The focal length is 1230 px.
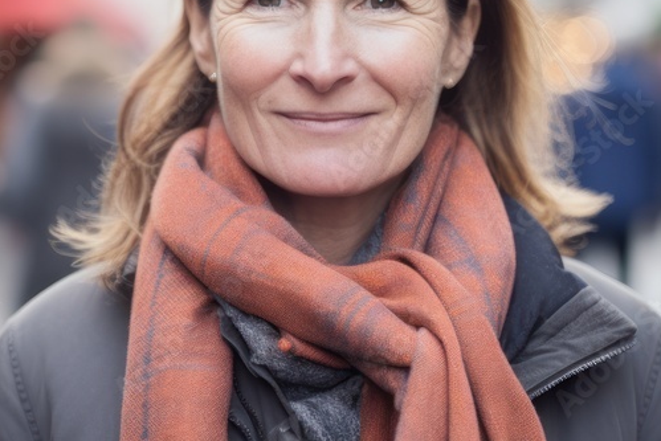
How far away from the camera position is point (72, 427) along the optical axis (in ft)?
6.31

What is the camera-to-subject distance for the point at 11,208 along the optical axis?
6.53 metres

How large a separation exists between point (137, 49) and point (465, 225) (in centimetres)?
2055

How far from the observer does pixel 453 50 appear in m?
2.14

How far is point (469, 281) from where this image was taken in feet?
6.40

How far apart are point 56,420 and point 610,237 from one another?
21.3ft

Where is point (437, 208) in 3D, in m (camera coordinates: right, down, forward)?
(0.18, -0.02, 2.11)

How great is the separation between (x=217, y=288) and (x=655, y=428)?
75cm

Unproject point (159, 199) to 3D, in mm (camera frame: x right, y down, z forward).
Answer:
(-284, -35, 2023)

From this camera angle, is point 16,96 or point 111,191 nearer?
point 111,191

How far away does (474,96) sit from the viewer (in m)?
2.33

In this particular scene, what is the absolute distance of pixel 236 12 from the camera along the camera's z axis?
1.96 meters

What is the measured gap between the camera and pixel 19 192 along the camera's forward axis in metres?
6.47

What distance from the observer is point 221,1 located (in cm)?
198

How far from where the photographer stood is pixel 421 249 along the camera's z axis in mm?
2052

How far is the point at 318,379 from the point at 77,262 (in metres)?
0.60

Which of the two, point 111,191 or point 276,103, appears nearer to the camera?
point 276,103

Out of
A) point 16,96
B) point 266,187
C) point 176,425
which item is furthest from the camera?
point 16,96

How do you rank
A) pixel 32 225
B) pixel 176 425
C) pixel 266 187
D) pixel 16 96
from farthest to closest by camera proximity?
1. pixel 16 96
2. pixel 32 225
3. pixel 266 187
4. pixel 176 425

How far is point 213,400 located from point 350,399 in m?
0.23

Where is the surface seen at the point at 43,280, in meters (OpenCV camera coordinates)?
(-1.47, 0.31, 6.24)

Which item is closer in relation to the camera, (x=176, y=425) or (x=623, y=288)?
(x=176, y=425)

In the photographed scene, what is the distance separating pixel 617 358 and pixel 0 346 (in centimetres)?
100
